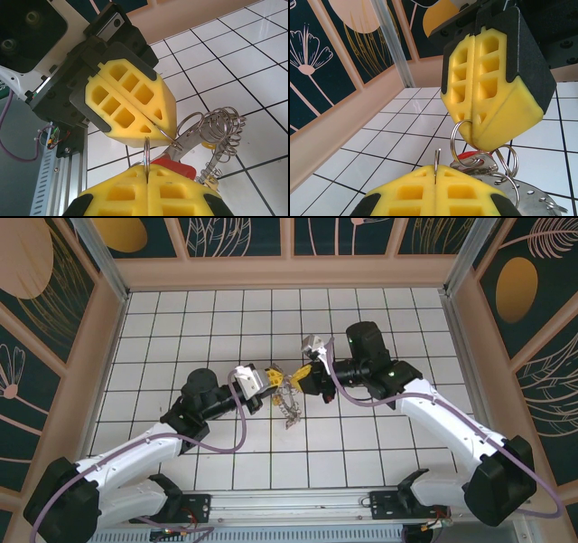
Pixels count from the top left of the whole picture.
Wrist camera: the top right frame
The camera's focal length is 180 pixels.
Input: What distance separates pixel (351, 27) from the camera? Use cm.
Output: 64.9 cm.
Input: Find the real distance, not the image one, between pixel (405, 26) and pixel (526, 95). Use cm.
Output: 77.6 cm.
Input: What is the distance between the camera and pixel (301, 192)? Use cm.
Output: 45.0 cm.
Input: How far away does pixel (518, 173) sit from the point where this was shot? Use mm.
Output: 336 mm.
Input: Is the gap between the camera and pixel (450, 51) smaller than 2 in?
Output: Nope.
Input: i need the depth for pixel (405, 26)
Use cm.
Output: 75.9 cm.
